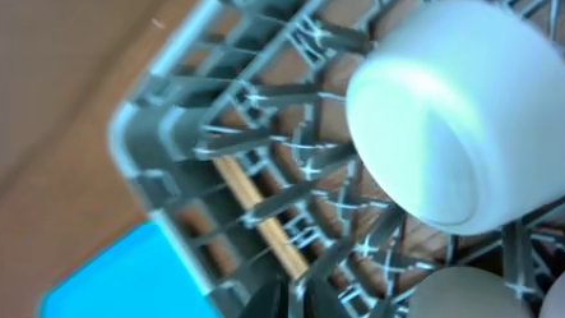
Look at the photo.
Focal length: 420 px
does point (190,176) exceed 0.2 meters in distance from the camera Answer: Yes.
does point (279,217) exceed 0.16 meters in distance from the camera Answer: Yes.
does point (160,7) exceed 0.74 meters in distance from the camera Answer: No.
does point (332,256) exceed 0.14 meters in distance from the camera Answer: Yes.
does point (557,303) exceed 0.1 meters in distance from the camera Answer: Yes.
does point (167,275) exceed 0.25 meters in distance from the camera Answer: Yes.
